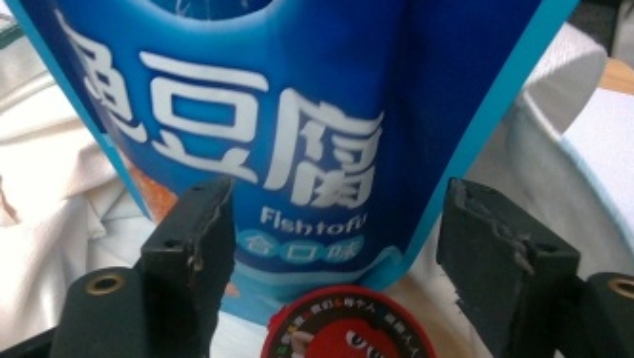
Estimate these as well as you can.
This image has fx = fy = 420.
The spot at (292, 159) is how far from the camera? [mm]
120 mm.
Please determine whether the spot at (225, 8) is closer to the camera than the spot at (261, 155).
Yep.
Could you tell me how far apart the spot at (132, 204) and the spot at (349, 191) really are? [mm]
186 mm.
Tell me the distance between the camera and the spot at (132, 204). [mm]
261 mm.
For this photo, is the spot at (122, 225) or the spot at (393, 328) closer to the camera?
The spot at (393, 328).
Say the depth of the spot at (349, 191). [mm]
127 mm.
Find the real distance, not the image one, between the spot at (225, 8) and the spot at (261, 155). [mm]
41 mm.
